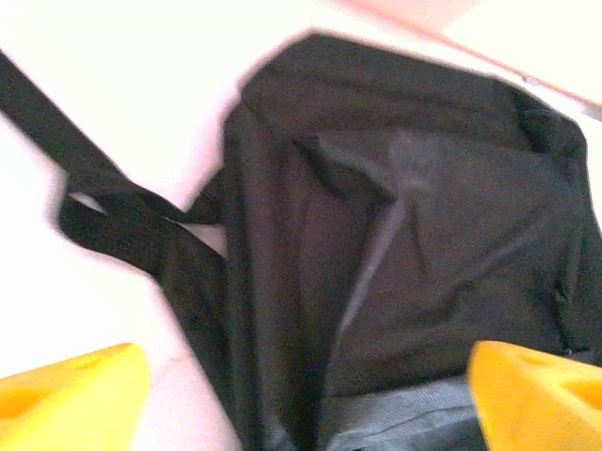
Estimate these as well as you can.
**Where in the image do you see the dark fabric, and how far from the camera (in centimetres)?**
(395, 235), 22.1 cm

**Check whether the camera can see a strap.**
Yep

